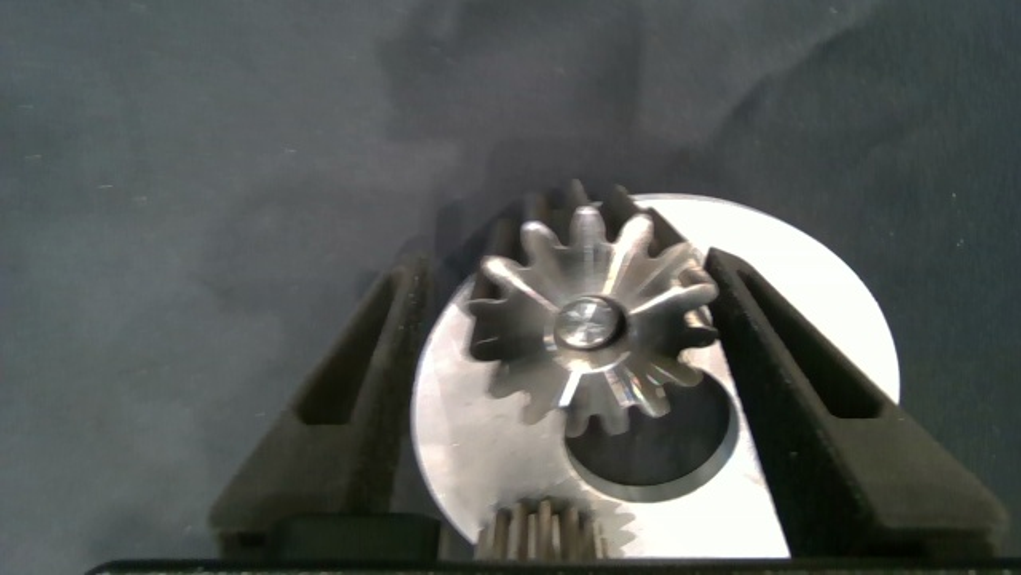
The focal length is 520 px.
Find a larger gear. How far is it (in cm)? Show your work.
Location: (583, 326)
Opposite edges: (496, 346), (717, 291)
Size in pixels = √((717 − 496)² + (346 − 291)²) = 228 px
Real size ≈ 4.5 cm
Distance from the camera = focal length × real size / size in pixels = 520 × 4.5 / 228 = 10.3 cm
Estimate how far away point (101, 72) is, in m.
0.13
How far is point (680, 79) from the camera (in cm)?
12.0
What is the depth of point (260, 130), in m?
0.13
